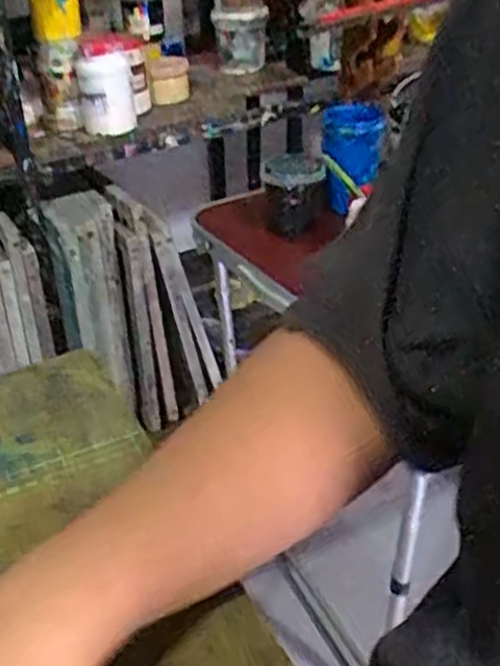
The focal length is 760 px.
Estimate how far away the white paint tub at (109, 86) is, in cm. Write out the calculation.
Opposite edges: (102, 50), (116, 137)
Physical size: about 16.2 cm
Size in pixels = sqrt((116 - 102)^2 + (137 - 50)^2) = 88 px
Depth = focal length * physical size / size in pixels = 760 * 16.2 / 88 = 139.9 cm
